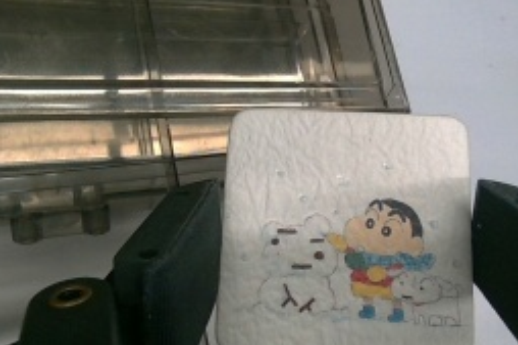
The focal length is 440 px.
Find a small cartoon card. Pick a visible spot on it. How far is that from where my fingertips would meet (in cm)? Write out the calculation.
Where the fingertips would meet: pixel (355, 216), depth ≈ 11.2 cm
Small cartoon card: pixel (347, 252), depth ≈ 8.8 cm
Forward = object depth - fingertip depth = 8.8 - 11.2 = -2.4 cm
Right of the fingertips ≈ -0.4 cm
Down from the fingertips ≈ 0.7 cm
Total distance = √(forward² + right² + down²) = √((-2.4)² + (-0.4)² + 0.7²) = 2.5 cm
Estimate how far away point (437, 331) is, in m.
0.09
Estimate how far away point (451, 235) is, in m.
0.09
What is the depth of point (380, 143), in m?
0.09
